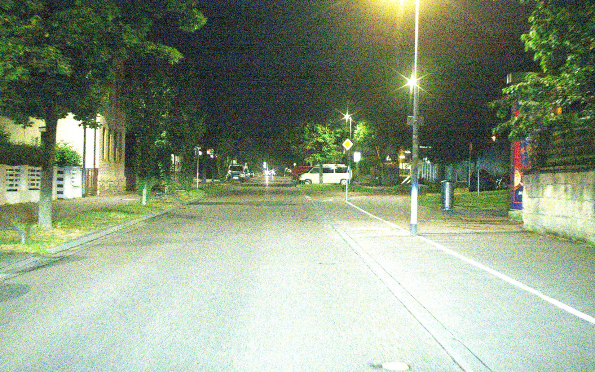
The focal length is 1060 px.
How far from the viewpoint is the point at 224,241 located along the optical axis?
23.3 meters

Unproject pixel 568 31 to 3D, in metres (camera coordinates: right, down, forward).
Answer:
(5.20, -2.85, 20.18)

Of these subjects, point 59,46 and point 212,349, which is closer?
point 212,349

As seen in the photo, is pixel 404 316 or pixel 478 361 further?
pixel 404 316

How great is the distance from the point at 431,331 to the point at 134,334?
2.81 metres

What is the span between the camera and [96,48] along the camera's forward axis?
71.2 ft

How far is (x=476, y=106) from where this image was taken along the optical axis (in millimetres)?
72664

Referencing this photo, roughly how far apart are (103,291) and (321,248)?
8319mm

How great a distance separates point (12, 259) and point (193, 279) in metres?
4.31

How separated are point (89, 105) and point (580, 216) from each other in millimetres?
10228

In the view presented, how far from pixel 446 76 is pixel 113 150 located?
1113 inches

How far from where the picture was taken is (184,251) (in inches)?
805

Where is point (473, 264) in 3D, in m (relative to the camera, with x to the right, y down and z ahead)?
(2.80, 1.29, 16.68)

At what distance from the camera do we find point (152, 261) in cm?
1787

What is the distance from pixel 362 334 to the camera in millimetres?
10139

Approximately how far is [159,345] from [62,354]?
90 cm

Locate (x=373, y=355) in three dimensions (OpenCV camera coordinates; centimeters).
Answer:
(65, 144, 886)

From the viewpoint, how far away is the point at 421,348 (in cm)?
940

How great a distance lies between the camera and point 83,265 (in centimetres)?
1712

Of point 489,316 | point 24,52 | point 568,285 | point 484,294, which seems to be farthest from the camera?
point 24,52

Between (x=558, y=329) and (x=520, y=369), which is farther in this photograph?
(x=558, y=329)

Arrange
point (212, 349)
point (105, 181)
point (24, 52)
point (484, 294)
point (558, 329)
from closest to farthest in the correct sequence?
point (212, 349)
point (558, 329)
point (484, 294)
point (24, 52)
point (105, 181)

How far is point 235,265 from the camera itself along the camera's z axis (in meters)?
17.4
